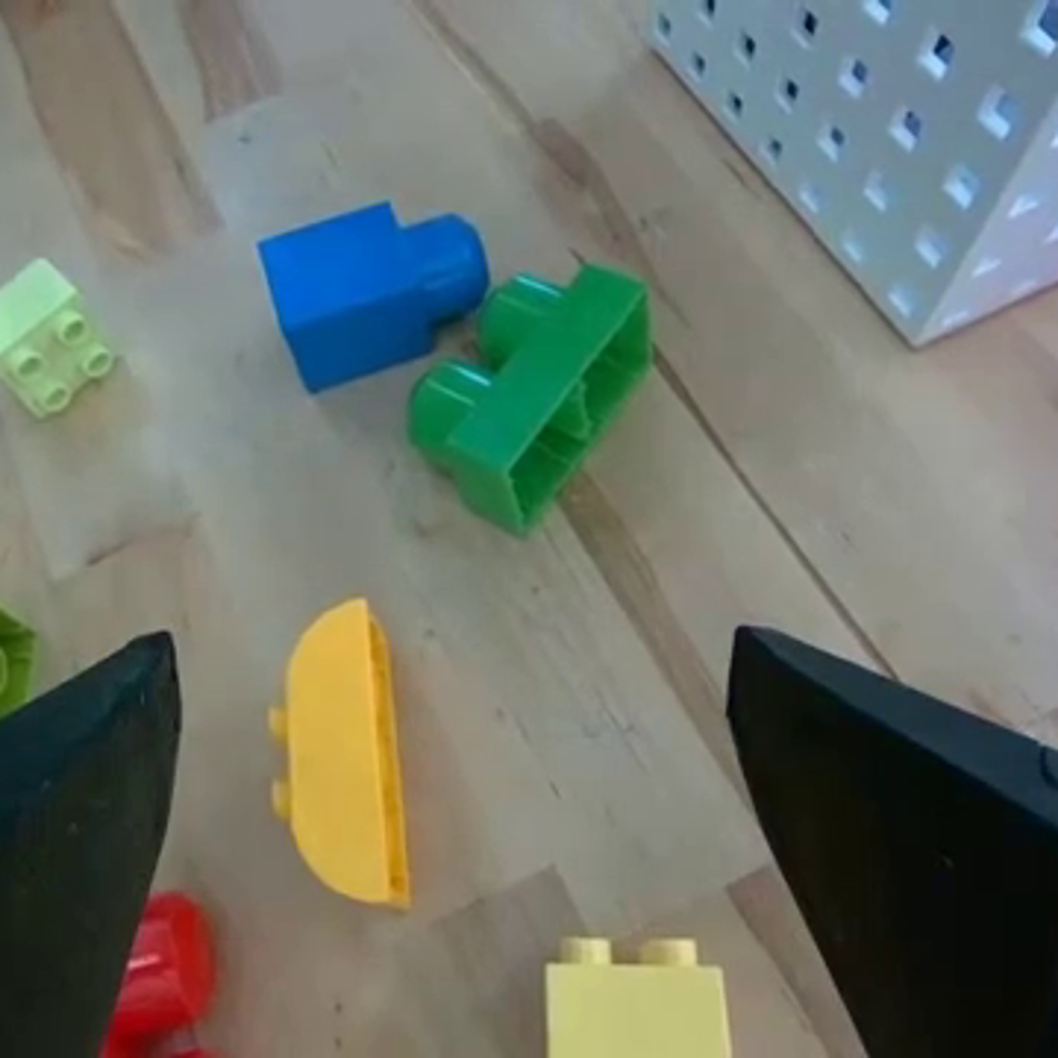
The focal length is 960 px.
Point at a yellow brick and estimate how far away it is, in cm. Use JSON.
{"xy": [339, 750], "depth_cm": 20.0}
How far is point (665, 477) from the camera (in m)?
0.249
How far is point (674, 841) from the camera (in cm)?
21.2
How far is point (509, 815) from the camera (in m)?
0.219
